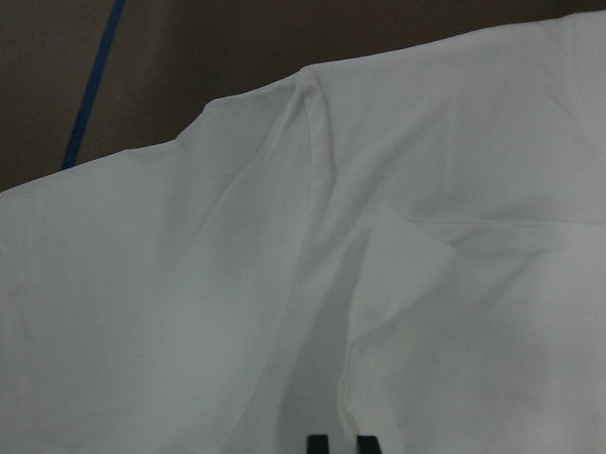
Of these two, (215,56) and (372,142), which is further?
(215,56)

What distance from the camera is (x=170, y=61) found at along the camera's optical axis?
1.008 ft

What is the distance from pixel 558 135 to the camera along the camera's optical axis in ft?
0.793

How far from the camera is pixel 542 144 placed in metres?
0.243

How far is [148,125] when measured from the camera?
0.299 meters

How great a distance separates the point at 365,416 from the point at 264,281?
0.297 ft

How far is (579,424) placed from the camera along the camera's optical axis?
20.7cm

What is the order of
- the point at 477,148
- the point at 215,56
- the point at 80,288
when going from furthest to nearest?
the point at 215,56 > the point at 80,288 > the point at 477,148

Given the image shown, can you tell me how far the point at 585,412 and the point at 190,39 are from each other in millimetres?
324

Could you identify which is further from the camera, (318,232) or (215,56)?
(215,56)

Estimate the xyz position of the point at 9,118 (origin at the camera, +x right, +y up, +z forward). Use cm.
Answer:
(-21.9, 8.0, 32.4)

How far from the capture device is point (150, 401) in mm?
252

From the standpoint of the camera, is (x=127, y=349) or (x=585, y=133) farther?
(x=127, y=349)

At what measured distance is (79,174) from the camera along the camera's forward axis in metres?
0.299

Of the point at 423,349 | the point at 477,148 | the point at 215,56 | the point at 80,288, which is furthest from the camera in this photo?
the point at 215,56

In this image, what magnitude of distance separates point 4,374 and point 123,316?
0.291 feet

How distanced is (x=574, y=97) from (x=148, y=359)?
11.27 inches

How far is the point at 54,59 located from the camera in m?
0.329

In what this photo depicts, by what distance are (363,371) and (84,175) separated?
0.730 feet

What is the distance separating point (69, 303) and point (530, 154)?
29.0 cm

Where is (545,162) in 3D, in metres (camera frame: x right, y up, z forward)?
(0.132, 0.035, 0.240)

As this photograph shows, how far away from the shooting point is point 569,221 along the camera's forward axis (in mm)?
230

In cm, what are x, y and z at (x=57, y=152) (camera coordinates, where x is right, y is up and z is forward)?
(-17.4, 5.2, 30.9)
